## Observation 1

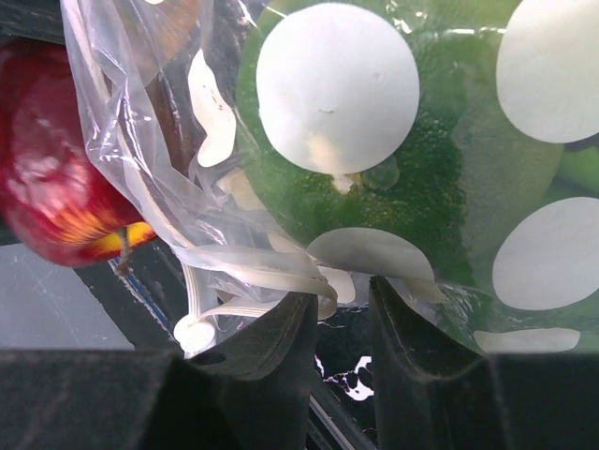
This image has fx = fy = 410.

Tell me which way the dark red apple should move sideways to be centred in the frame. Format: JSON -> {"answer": "right"}
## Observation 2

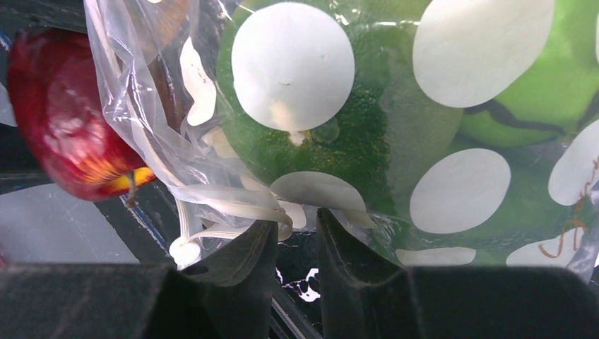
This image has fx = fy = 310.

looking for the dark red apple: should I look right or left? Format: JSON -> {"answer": "left"}
